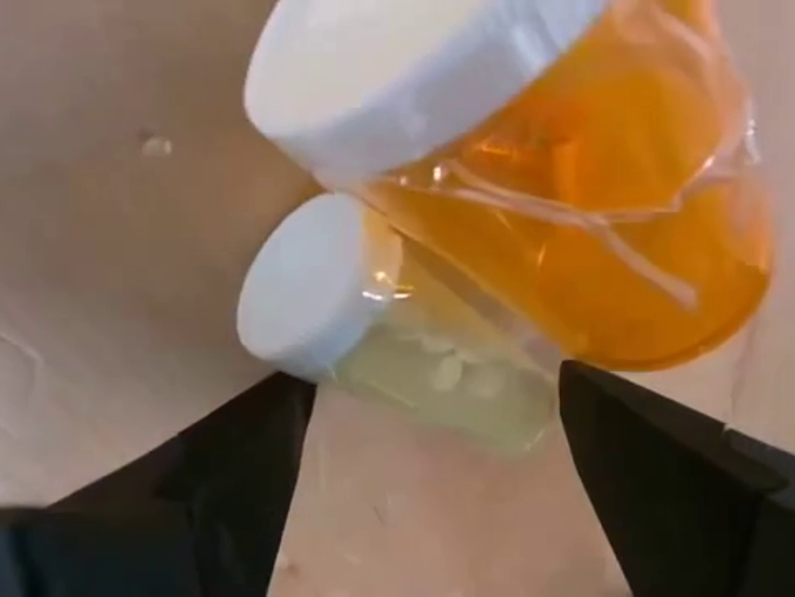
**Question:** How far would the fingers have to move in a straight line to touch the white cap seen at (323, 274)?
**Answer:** approximately 42 millimeters

